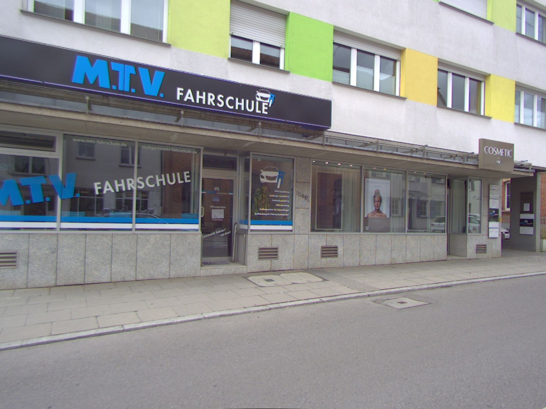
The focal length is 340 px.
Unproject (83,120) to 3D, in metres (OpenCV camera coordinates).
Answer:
(-3.20, -1.37, 5.62)

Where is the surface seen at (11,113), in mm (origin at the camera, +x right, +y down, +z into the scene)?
(-4284, -1430, 5420)

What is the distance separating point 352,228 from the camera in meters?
9.76

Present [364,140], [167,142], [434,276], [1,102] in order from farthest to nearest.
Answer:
[364,140] → [434,276] → [167,142] → [1,102]

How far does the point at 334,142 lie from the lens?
293 inches

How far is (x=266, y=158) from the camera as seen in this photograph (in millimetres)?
9273

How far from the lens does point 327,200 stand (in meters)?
23.6

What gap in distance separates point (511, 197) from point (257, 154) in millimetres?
12418

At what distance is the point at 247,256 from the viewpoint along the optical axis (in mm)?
7613

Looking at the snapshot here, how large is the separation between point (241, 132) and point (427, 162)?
5296mm

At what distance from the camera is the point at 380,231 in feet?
30.5

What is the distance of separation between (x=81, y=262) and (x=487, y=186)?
12050mm

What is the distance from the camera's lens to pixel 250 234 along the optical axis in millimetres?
7615

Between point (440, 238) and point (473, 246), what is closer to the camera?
point (440, 238)

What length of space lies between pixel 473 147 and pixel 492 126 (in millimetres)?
1191

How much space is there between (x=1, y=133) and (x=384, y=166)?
8979mm

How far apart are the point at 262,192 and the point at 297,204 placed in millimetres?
928

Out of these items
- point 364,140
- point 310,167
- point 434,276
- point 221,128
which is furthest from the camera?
point 310,167

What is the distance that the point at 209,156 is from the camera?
8.30 meters

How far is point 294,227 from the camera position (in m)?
8.13

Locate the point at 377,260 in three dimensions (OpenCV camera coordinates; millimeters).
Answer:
(2860, 1480, 9269)

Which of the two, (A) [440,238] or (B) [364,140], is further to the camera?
(A) [440,238]

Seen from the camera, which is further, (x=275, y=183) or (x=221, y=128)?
(x=275, y=183)
